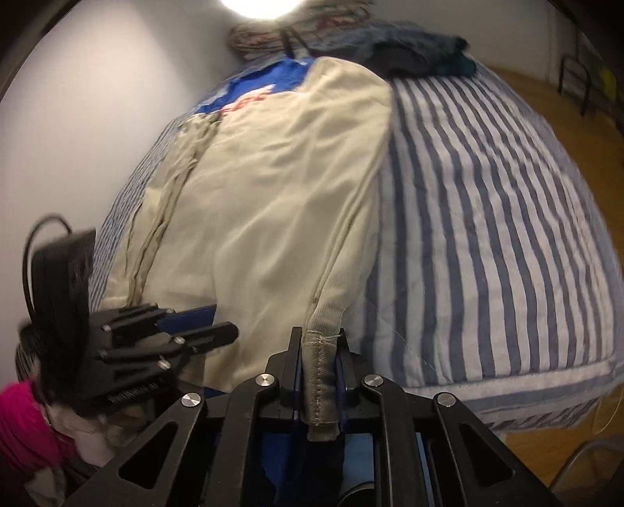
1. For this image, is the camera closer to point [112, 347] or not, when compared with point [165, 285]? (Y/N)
Y.
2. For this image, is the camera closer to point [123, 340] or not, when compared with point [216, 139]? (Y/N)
Y.
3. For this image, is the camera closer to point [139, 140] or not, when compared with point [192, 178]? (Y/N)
N.
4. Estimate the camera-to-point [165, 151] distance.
18.6 inches.
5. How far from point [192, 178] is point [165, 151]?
12.3 inches.
